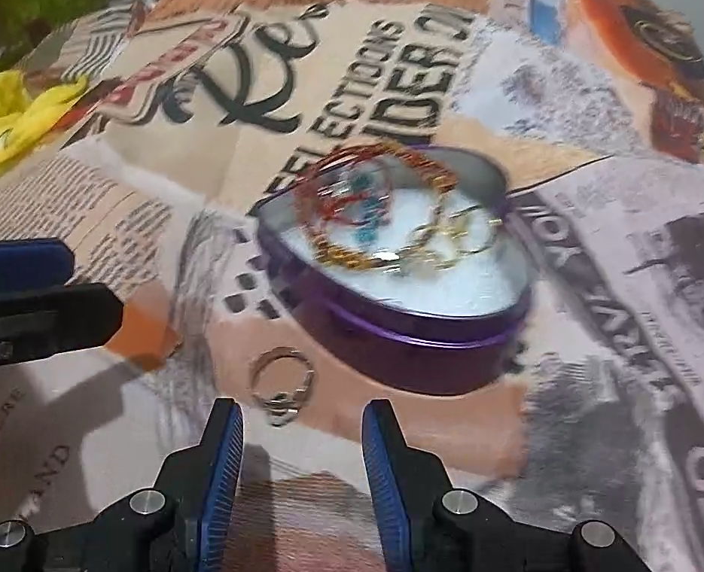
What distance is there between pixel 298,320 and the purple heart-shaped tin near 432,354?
roughly 2.1 in
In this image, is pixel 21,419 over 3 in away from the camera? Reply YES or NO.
YES
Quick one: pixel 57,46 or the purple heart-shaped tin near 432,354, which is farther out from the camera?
pixel 57,46
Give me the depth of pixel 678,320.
roughly 6.5 in
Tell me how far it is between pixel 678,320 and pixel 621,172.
roughly 3.7 in
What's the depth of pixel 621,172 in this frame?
roughly 8.7 in
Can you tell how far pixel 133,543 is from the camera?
roughly 2.4 in
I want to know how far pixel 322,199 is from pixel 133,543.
roughly 5.5 in
